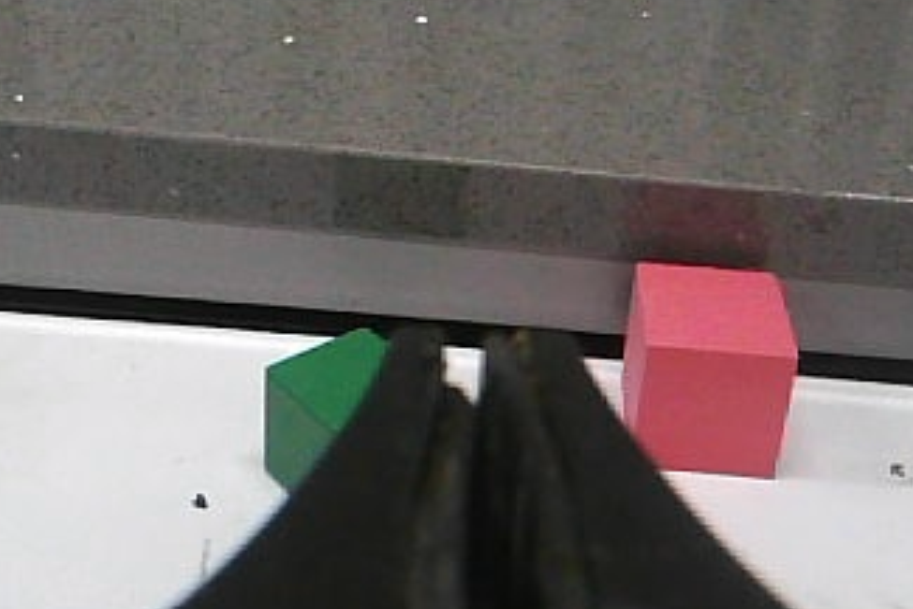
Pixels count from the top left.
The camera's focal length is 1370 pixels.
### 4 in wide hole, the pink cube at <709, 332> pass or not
Yes.

